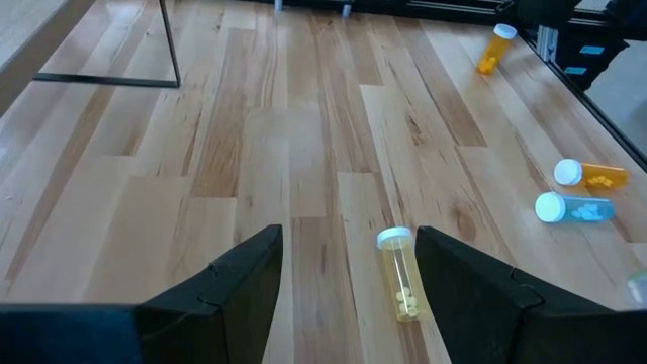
How far above or below the gripper's pointing line is the pale yellow bottle near (402, 273) in the wrist camera image?
=> Target offset 93 millimeters down.
Is the pale yellow bottle near (402, 273) found on the right side of the jaws from the camera's view?
=> Yes.
How deep is the pale yellow bottle near (402, 273) relative to the fingertips, in the gripper's pointing direction?
=> It's 115 millimeters.
